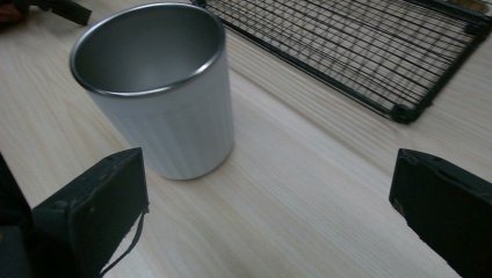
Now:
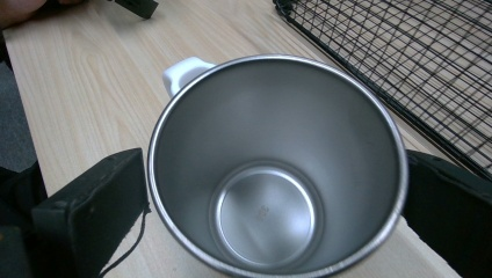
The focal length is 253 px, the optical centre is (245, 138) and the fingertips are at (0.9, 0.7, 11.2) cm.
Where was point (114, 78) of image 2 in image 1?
[59, 72]
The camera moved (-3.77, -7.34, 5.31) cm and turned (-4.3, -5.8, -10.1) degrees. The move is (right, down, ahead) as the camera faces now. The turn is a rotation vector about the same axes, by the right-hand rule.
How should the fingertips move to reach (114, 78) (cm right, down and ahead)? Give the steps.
In image 1: (59, 72)
Lens distortion: small
Corrected for the turn = (59, 72) rotated by (4.3, 5.8, 10.1) degrees = (107, 28)
Disparity in y = 28 - 78 = -50 px
Pixels from centre = 28 - 138 = -110 px
Depth = (focal length · move down - pixels from centre · move ahead) / disparity = (253 · (-7.34) - (-110) · 5.31) / (-50) = (-1857.02 - (-584.1)) / (-50) = -1272.92 / (-50) = 25.5 cm
Right of the camera ≈ -13.3 cm
Down from the camera ≈ -6.2 cm
From the fingertips = (right, down, depth) - fingertips = (-13.3, -6.2, 25.5) - (0.9, 0.7, 11.2) = (-14.2, -6.9, 14.3) cm
Between the fingers? no
